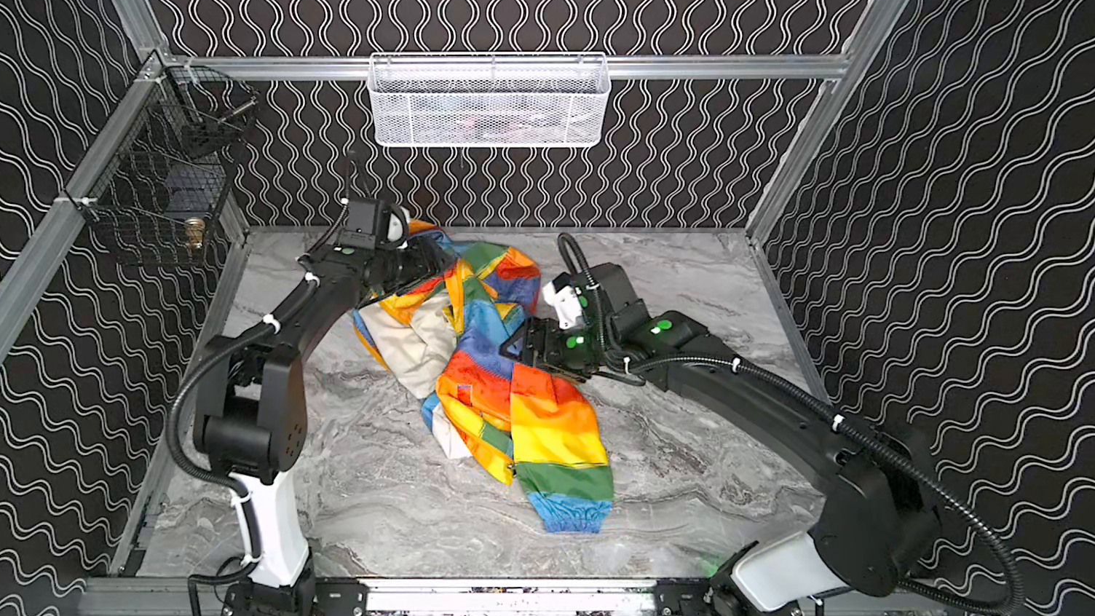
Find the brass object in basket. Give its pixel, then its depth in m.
(195, 225), 0.820 m
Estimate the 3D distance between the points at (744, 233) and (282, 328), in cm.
108.2
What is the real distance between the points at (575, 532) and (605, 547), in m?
0.05
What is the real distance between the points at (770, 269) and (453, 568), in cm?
93.3
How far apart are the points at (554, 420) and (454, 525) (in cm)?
22.7
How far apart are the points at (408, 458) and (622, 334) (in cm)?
44.7
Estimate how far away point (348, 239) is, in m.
0.75
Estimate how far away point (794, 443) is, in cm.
47.8
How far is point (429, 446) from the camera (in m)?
0.91
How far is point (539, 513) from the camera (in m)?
0.83
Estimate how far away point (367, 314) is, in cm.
103.6
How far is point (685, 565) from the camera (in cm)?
80.1
